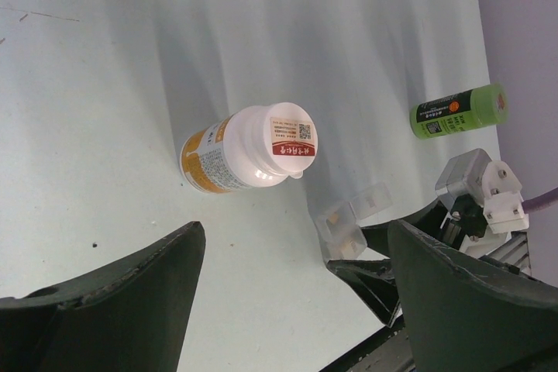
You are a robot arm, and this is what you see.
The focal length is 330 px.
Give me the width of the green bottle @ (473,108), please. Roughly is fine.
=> 2 in
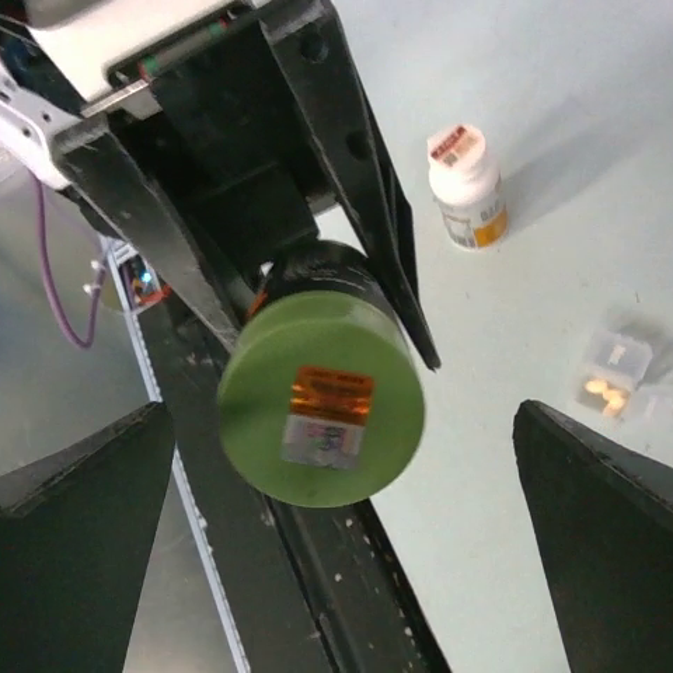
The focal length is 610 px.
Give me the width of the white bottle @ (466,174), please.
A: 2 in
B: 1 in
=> A
